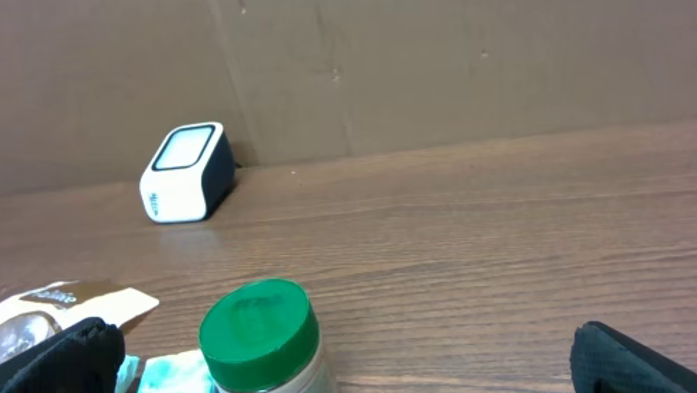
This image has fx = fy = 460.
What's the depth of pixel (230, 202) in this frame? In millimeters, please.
About 607 millimeters from the camera.

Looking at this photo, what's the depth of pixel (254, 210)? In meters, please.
0.571 meters or so.

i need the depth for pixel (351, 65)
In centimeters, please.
59.4 centimeters or so.

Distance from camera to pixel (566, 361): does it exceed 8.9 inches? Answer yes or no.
yes

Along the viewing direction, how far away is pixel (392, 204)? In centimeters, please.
It's 51.2 centimeters away.

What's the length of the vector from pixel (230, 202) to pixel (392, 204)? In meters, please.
roughly 0.225 meters

